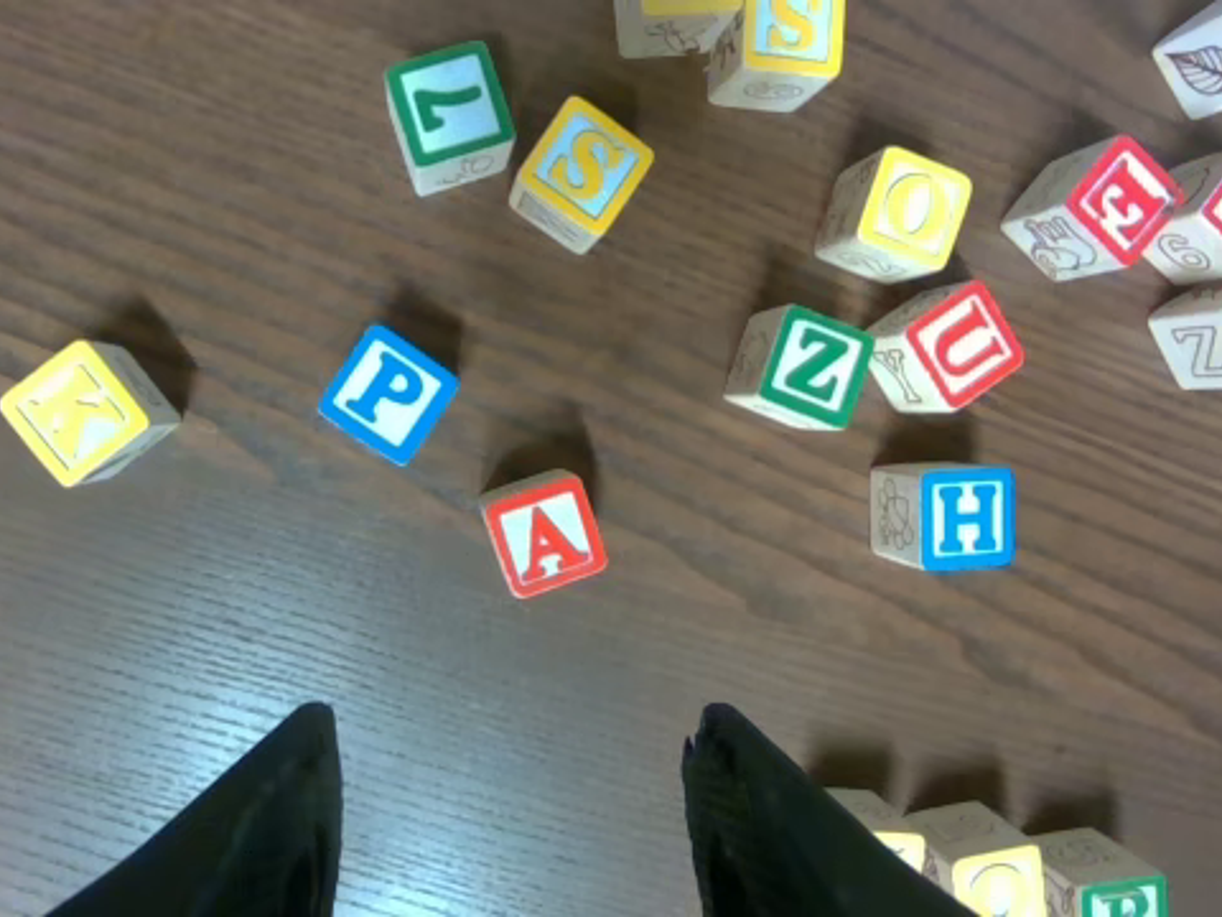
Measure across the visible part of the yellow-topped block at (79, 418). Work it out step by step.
Real size ≈ 3.6 cm
Endpoints: (33, 454), (140, 372)
Size in pixels = √((140 - 33)² + (454 - 372)²) = 135 px
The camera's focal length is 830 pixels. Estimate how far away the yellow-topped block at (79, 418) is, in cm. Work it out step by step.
Distance from the camera = focal length × real size / size in pixels = 830 × 3.6 / 135 = 22.1 cm
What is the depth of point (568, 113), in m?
0.234
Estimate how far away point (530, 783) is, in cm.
27.5
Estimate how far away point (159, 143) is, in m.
0.253
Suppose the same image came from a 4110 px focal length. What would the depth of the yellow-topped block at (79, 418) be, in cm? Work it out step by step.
Distance from the camera = focal length × real size / size in pixels = 4110 × 3.6 / 135 = 109.6 cm
